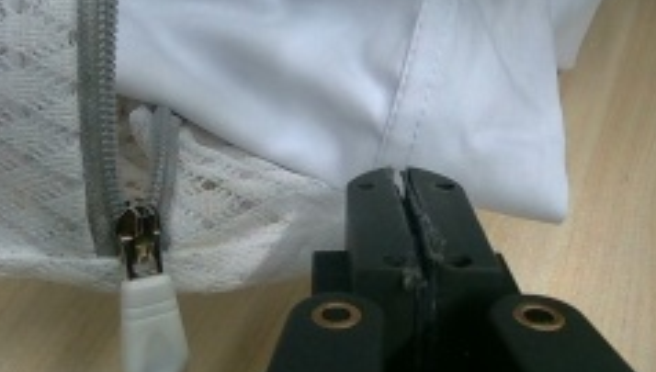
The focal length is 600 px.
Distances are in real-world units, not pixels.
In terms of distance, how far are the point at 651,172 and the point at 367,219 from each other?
121 mm

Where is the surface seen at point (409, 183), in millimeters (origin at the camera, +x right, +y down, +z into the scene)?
(14, 0, 99)

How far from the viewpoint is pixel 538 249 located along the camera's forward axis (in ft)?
0.499

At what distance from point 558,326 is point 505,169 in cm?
8.0

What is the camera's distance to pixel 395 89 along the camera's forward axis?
13.7cm

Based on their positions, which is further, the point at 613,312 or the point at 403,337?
the point at 613,312

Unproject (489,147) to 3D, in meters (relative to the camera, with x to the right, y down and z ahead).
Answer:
(0.039, -0.009, 0.142)

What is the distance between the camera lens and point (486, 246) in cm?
8.1

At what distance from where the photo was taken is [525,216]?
0.154 metres

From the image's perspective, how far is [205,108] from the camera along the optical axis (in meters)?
0.116

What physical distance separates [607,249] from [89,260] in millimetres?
128

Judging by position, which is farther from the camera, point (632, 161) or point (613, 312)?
point (632, 161)

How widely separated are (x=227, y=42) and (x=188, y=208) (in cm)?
3.8

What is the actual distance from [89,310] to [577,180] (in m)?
0.128

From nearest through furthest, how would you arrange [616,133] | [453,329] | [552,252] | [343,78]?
[453,329], [343,78], [552,252], [616,133]

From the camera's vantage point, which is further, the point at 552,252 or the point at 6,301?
the point at 552,252

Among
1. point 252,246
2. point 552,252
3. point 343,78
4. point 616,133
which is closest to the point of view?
point 252,246

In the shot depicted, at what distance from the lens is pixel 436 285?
0.076m

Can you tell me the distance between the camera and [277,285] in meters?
0.121

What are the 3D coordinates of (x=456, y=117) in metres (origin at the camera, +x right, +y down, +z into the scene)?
(0.030, -0.016, 0.140)

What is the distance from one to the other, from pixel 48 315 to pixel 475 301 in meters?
0.091

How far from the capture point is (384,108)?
0.440ft

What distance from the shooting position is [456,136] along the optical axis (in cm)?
14.0
